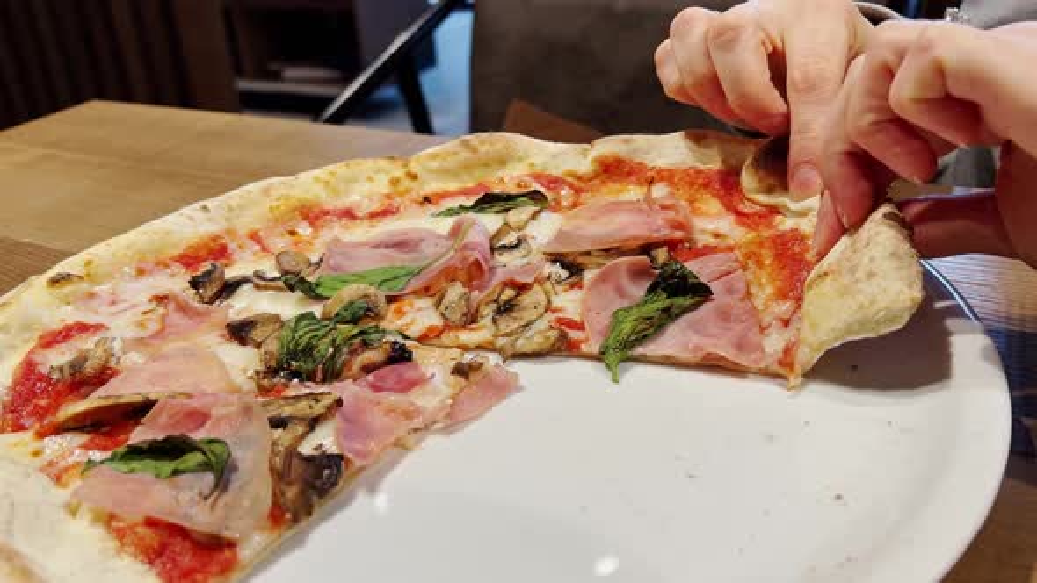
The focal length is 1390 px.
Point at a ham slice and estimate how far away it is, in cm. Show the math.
Pixel: (195, 487)
Edges: (74, 497), (269, 450)
Span in the image = √((269 − 74)² + (497 − 450)²) = 201 px
Real span ≈ 6.0 cm
Distance from the camera = focal length × real span ÷ span in the image = 1390 × 6.0 ÷ 201 = 41.5 cm
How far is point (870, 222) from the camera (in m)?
0.45
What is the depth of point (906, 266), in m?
0.43
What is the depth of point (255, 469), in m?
0.42
